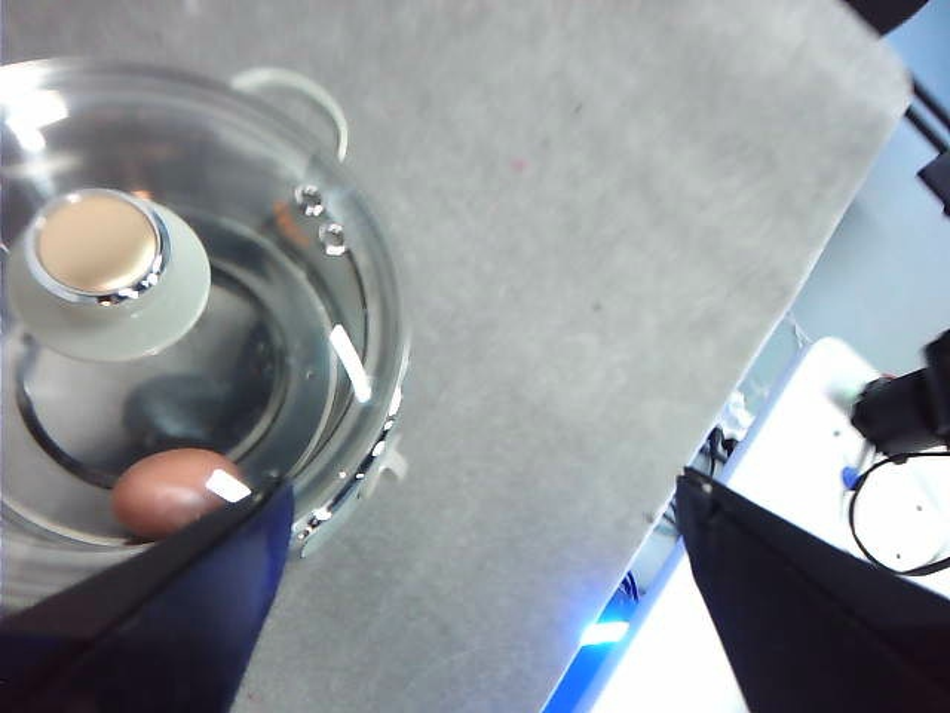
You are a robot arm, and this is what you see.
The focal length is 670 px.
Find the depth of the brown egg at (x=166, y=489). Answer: Approximately 32.6 cm
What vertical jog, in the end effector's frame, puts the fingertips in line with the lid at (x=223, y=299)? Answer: Down: 4.1 cm
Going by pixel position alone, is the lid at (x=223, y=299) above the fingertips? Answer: Yes
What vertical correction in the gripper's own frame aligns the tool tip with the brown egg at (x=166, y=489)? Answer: Down: 10.2 cm
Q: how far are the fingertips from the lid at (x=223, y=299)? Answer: Approximately 33.6 cm
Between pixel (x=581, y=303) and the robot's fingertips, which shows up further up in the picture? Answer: Pixel (x=581, y=303)
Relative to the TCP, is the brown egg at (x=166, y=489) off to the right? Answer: No
